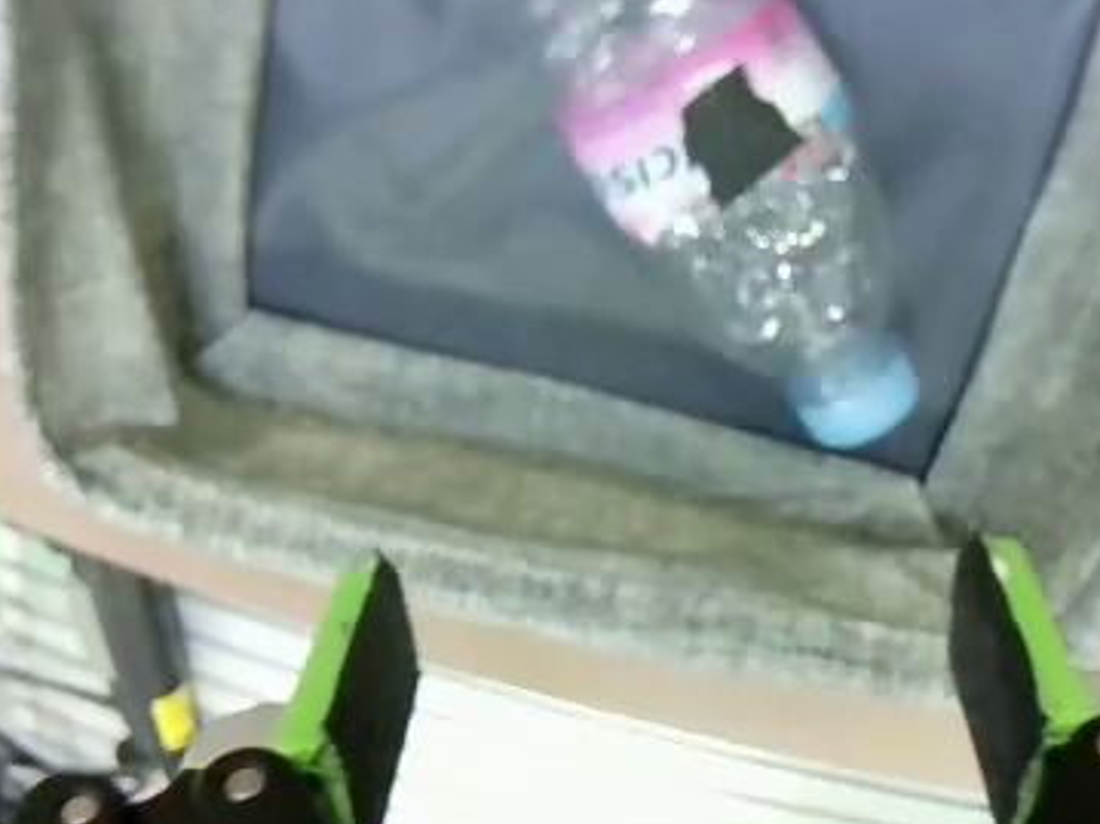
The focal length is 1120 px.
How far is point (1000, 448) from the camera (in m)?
0.307
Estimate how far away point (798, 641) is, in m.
0.273
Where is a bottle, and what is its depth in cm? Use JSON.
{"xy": [703, 142], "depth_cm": 24.1}
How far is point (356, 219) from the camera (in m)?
0.307
